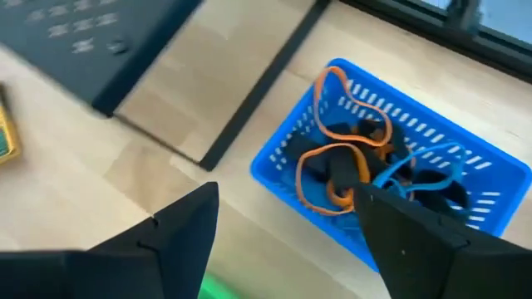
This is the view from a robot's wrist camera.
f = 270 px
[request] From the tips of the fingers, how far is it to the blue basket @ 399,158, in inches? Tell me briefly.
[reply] It's 5.0 inches.
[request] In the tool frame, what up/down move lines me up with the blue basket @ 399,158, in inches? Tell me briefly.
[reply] You'd move 0.8 inches down.
